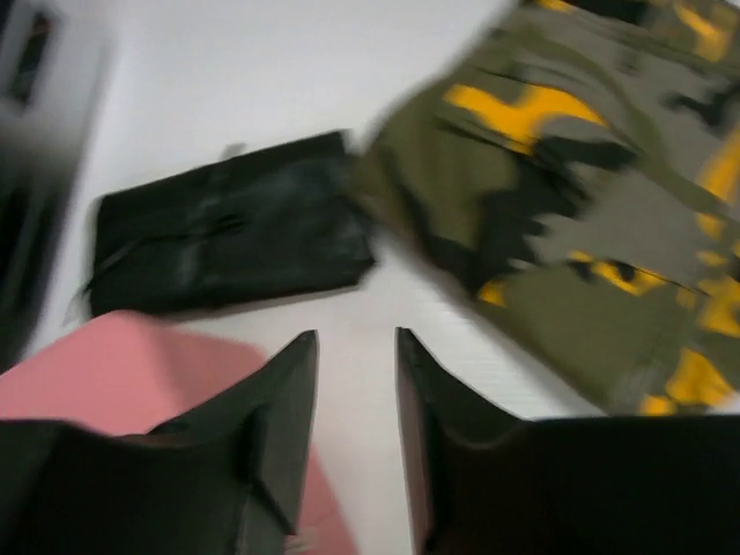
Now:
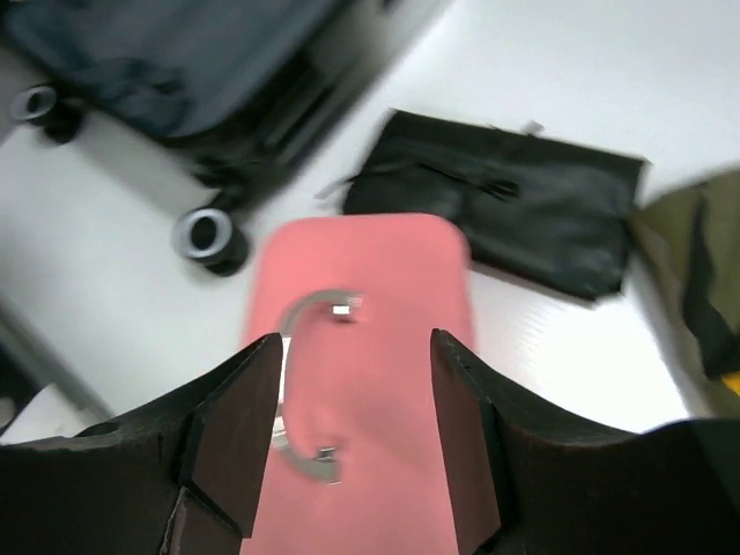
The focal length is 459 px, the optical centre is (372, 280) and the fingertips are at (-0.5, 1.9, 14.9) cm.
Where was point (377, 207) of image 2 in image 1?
[119, 303]
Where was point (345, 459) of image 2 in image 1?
out of view
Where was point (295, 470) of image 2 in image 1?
out of view
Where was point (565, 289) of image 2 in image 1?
[328, 285]
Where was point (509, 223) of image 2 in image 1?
[252, 251]
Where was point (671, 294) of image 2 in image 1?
[410, 242]
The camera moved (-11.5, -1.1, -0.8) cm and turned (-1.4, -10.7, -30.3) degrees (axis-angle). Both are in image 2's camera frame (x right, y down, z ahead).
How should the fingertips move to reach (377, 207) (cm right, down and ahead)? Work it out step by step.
Same point in image 1: (119, 303)
Lens distortion: small
Corrected for the turn = (119, 303) rotated by (1.4, 10.7, 30.3) degrees = (241, 191)
Disparity in x = 241 - 377 = -136 px
Pixels from centre = 241 - 372 = -131 px
Depth = (focal length * move right - pixels from centre * move ahead) / disparity = (459 * (-11.5) - (-131) * (-0.8)) / (-136) = (-5278.5 - 104.8) / (-136) = -5383.3 / (-136) = 39.6 cm
Right of the camera = (x - centre x) * depth / focal length = (377 - 372) * 39.6 / 459 = 0.4 cm
Down from the camera = (y - centre y) * depth / focal length = (207 - 280) * 39.6 / 459 = -6.3 cm
Offset = (right, down, depth) - fingertips = (0.4, -6.3, 39.6) - (-0.5, 1.9, 14.9) = (0.9, -8.2, 24.7) cm
Between the fingers? no
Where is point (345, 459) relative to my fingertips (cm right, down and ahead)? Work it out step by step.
Same point in image 1: out of view, so can't triangulate
Depth ≈ 22.0 cm
Right of the camera = (x - centre x) * depth / focal length = (345 - 372) * 22.0 / 459 = -1.3 cm
Down from the camera = (y - centre y) * depth / focal length = (459 - 280) * 22.0 / 459 = 8.6 cm
Offset = (right, down, depth) - fingertips = (-1.3, 8.6, 22.0) - (-0.5, 1.9, 14.9) = (-0.8, 6.7, 7.1) cm
Between the fingers? no
